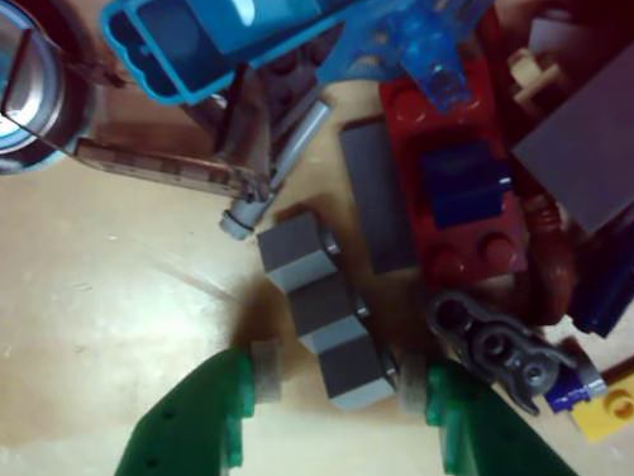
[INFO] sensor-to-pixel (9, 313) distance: 5.6 inches.
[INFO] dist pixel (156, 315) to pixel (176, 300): 0.3 inches.
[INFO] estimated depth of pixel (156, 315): 5.4 inches.
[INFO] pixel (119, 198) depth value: 5.2 inches.
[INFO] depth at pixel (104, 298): 5.4 inches.
